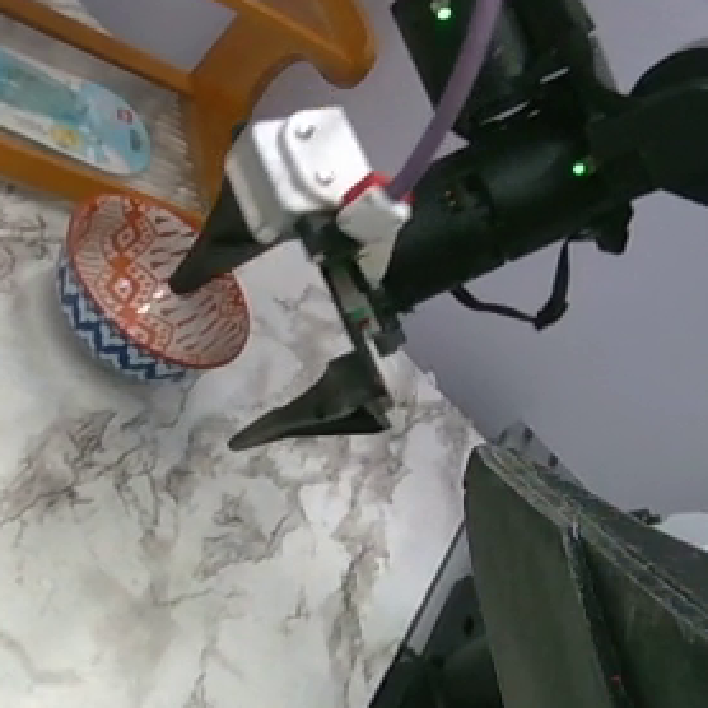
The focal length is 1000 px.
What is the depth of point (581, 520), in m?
0.11
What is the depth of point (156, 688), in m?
0.45
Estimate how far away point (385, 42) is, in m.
0.75
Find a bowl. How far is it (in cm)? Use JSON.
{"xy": [128, 243], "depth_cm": 57.6}
